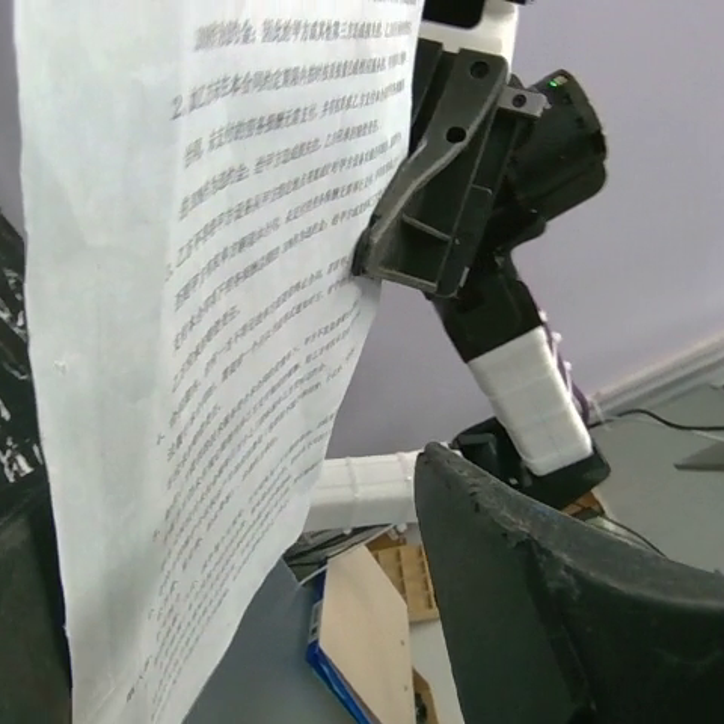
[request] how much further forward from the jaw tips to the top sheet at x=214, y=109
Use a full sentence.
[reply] Along where the gripper points, the separation between its tips and the top sheet is 2.2 cm.
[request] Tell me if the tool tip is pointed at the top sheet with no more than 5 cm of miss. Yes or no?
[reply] No
